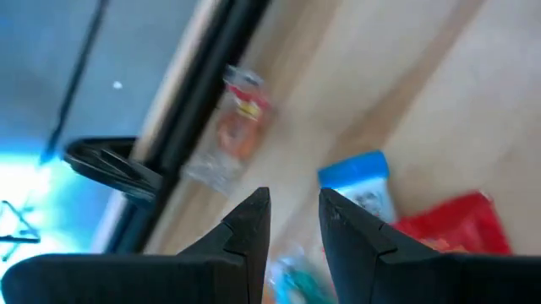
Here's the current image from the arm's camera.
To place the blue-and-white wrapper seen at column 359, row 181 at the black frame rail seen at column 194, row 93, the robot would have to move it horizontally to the left in the image.
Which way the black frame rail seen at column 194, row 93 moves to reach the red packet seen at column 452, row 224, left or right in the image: right.
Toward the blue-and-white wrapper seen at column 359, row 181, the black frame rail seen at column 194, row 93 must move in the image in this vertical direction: down.
